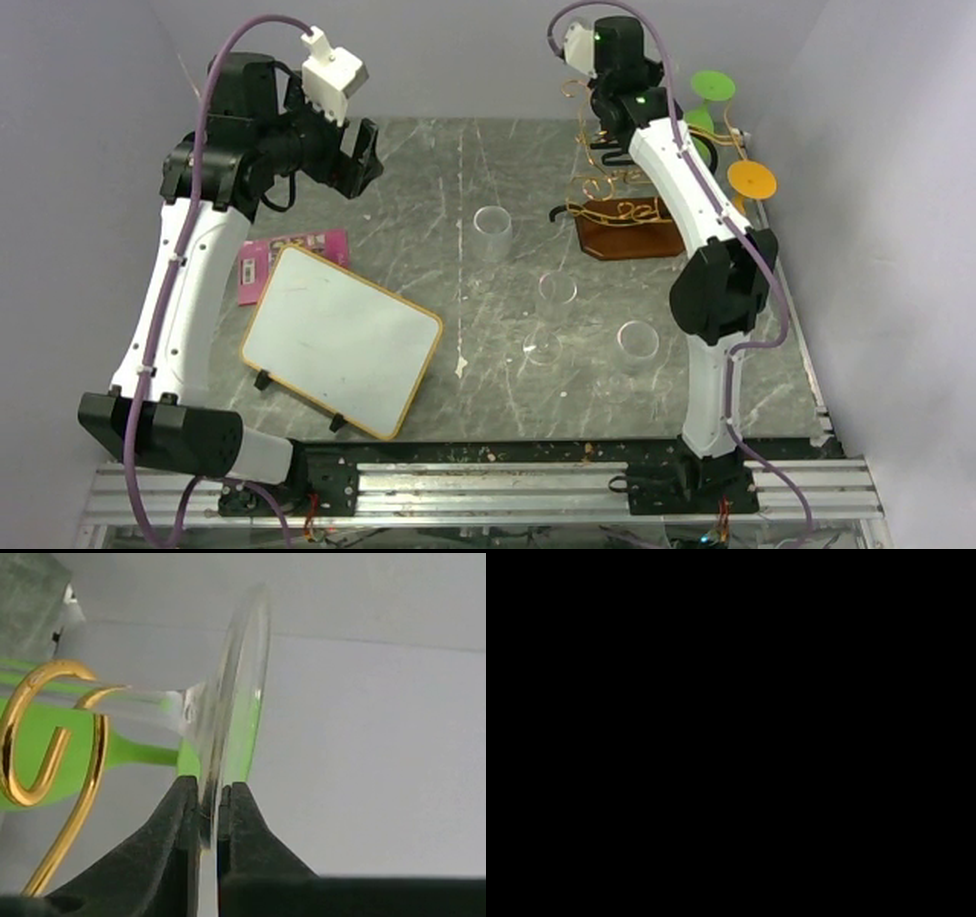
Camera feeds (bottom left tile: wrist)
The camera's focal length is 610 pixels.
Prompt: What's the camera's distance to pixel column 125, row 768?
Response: 54.3 centimeters.

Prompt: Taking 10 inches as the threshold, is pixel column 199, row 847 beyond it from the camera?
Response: No

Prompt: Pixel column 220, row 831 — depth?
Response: About 10.6 centimeters.

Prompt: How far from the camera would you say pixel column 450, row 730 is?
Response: Close to 46.3 centimeters.

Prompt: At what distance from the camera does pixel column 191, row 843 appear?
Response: 9.9 centimeters, roughly.

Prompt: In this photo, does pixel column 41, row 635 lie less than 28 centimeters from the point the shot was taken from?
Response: No

